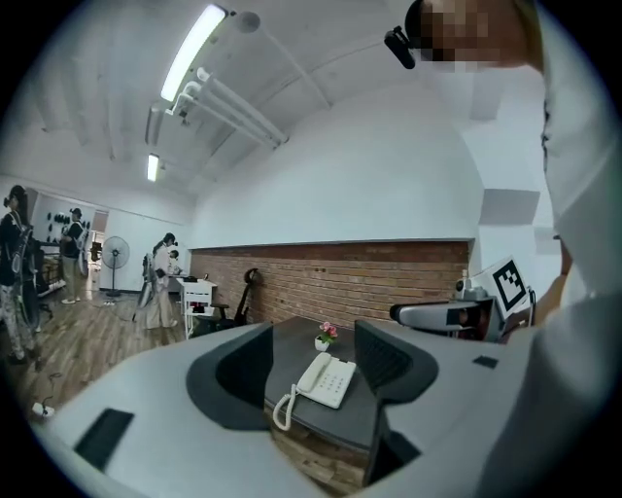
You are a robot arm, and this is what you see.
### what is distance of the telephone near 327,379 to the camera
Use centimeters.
43.6 cm

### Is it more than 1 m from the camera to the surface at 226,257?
yes

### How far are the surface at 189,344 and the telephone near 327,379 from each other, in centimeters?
59.7 cm

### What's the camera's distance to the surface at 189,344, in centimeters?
4.8 cm

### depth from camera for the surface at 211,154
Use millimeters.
2159 mm

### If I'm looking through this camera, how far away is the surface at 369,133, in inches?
39.7 in

